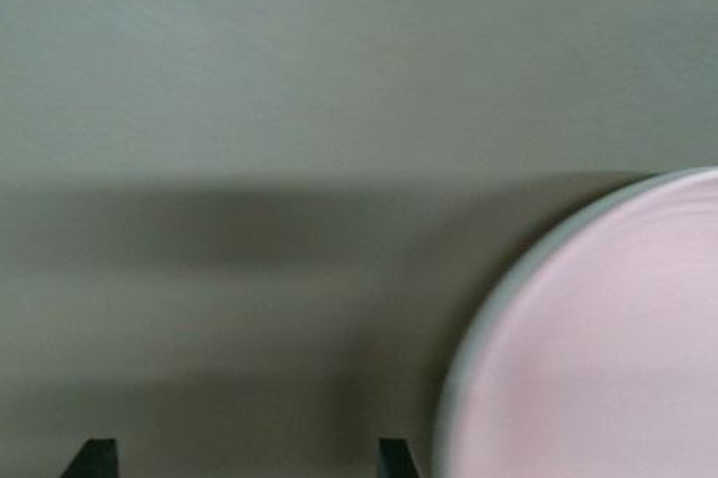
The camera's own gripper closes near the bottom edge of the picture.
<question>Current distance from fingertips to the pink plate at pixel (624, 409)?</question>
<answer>16.1 cm</answer>
